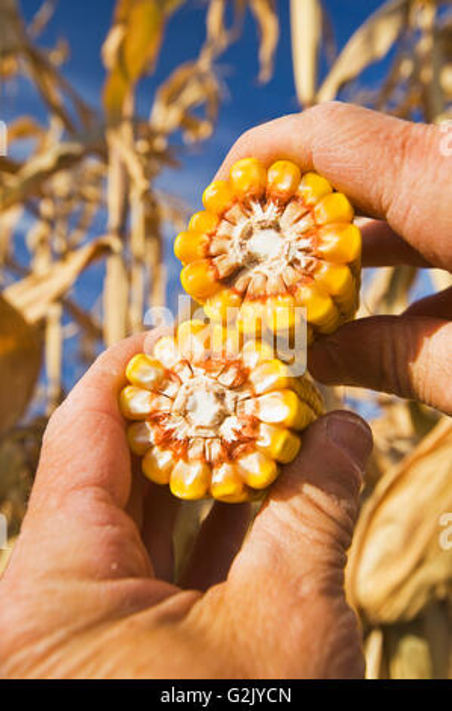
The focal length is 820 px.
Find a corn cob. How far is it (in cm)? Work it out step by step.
Position in the image: (215, 413)
Edges: (121, 391), (297, 433)
Apparent size = √((297 − 121)² + (433 − 391)²) = 181 px
True size ≈ 4.7 cm
Distance = focal length × true size ÷ apparent size = 820 × 4.7 ÷ 181 = 21.3 cm
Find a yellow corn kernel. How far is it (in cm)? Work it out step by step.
Position in the image: (281, 409)
Edges: (256, 401), (307, 418)
Apparent size = √((307 − 256)² + (418 − 401)²) = 54 px
True size ≈ 1.4 cm
Distance = focal length × true size ÷ apparent size = 820 × 1.4 ÷ 54 = 21.3 cm
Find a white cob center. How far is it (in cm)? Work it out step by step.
Position in the image: (204, 406)
Edges: (185, 433), (221, 384)
Apparent size = √((221 − 185)² + (433 − 384)²) = 61 px
True size ≈ 1.6 cm
Distance = focal length × true size ÷ apparent size = 820 × 1.6 ÷ 61 = 21.5 cm
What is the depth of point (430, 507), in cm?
31.0
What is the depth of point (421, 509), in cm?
31.1
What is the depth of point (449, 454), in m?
0.30
